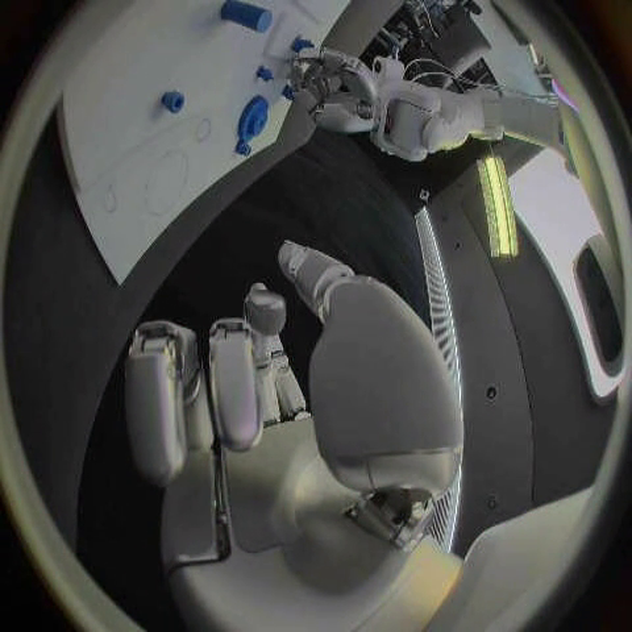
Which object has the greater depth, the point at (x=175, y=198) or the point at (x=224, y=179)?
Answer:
The point at (x=224, y=179)
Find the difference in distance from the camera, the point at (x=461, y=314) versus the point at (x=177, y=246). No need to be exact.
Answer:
46 inches
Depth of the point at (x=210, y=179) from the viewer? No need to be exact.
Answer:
9 inches
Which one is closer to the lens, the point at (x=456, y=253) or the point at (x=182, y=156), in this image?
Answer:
The point at (x=182, y=156)
